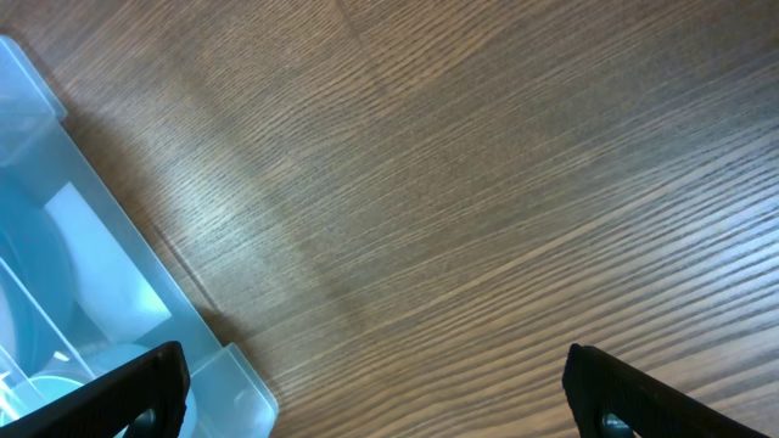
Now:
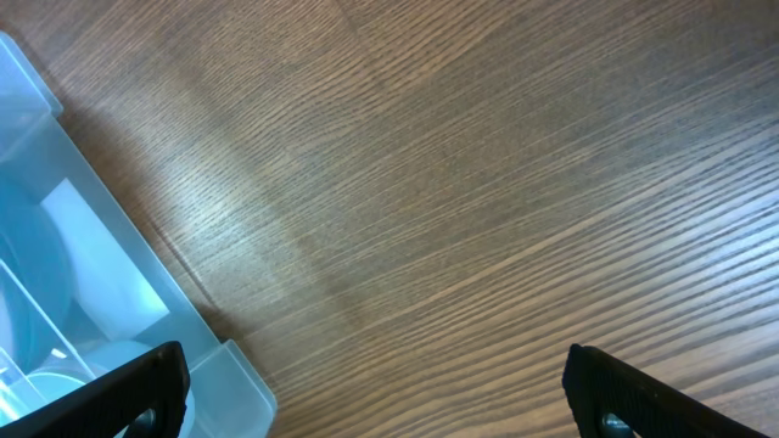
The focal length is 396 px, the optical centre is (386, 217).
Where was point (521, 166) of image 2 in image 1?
[522, 170]
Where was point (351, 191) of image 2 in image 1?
[352, 195]
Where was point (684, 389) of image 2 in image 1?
[687, 393]
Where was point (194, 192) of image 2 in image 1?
[196, 196]
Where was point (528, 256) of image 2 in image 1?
[530, 260]
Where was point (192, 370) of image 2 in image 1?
[194, 373]
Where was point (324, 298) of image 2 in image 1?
[325, 302]
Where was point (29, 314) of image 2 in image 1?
[32, 317]
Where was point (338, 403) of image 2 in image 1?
[340, 406]
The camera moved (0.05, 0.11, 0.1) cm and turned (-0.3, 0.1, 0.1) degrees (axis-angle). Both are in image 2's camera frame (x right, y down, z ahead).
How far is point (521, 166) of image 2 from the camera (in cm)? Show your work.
Match in image 1: (522, 170)
Lens distortion: small
With the camera's turn undone = (522, 170) rotated by (0.3, -0.1, -0.1) degrees = (521, 168)
Disparity in y = 168 − 166 = 2 px, too small to triangulate
Estimated depth ≈ 23.3 cm
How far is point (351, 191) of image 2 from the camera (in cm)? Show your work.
Match in image 1: (352, 195)
Lens distortion: small
With the camera's turn undone = (352, 195) rotated by (0.3, -0.1, -0.1) degrees = (351, 193)
Disparity in y = 193 − 191 = 2 px, too small to triangulate
Estimated depth ≈ 25.5 cm
